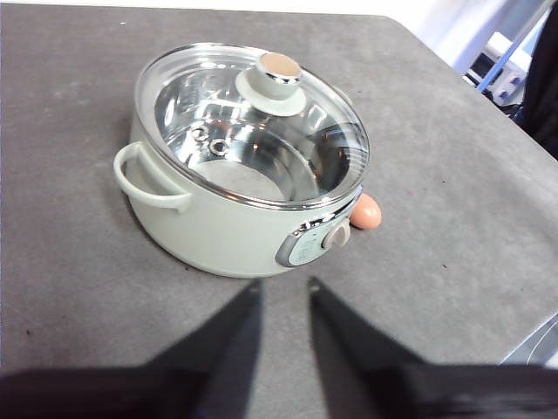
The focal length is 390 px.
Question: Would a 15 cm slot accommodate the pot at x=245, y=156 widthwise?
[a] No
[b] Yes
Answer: a

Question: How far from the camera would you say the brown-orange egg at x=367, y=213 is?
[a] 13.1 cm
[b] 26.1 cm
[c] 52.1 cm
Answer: c

